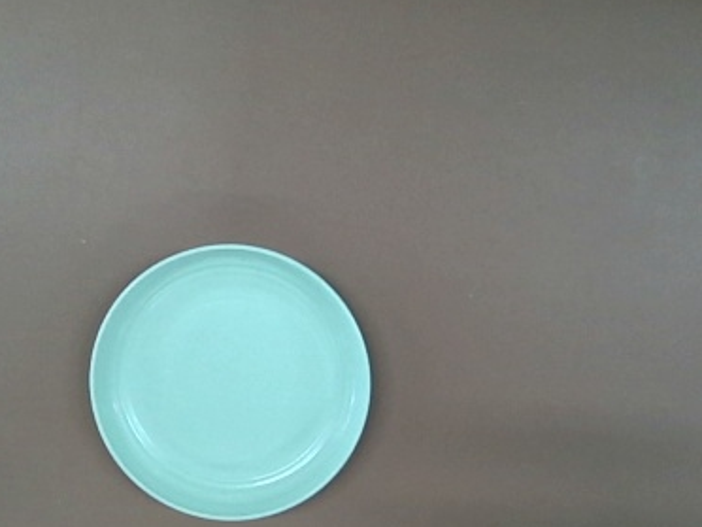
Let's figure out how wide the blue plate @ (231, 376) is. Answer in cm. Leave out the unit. 19.7
